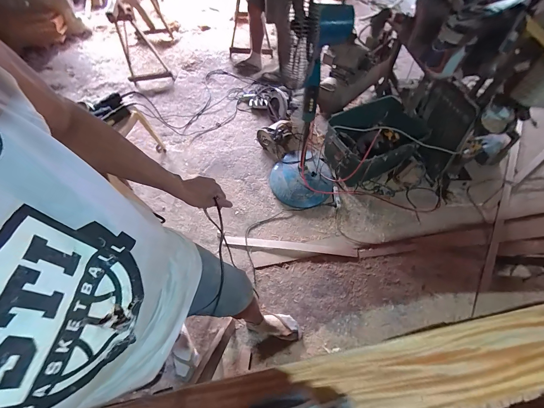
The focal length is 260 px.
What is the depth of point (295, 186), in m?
1.565
